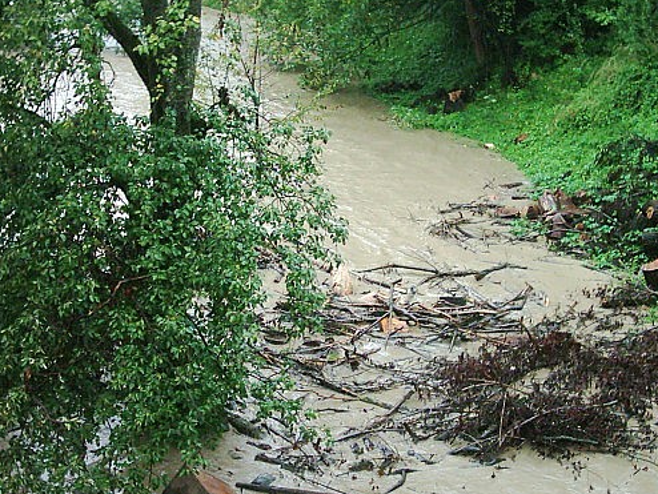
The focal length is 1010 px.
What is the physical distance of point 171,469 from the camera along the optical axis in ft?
22.3

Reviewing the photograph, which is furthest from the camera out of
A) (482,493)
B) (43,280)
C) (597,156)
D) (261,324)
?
(597,156)

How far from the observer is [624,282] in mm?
10237

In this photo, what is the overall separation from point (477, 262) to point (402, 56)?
869 cm

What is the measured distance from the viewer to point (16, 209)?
572 cm

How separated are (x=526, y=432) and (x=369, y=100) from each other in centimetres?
1168

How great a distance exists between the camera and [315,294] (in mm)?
6594

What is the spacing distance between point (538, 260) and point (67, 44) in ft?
21.8

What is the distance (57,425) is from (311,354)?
3131mm

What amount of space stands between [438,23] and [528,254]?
832 centimetres

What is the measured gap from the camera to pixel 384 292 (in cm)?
1003

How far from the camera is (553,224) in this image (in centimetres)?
1182

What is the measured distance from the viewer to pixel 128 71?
771 inches

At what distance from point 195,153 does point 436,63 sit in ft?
41.3

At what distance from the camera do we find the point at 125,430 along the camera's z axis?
5.67m

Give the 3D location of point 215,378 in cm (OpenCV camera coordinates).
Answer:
(-69, 80, 610)

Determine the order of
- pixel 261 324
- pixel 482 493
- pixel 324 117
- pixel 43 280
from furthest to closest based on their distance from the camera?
pixel 324 117 → pixel 261 324 → pixel 482 493 → pixel 43 280

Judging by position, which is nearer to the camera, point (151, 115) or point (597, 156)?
point (151, 115)

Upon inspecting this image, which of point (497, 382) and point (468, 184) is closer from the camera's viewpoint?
point (497, 382)

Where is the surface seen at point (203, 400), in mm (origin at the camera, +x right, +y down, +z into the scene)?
(-743, 904, 5938)

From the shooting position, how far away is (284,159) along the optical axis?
6.66m

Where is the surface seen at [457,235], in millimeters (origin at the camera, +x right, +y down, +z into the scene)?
(1491, -139, 11830)

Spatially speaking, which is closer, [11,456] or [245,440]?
[11,456]
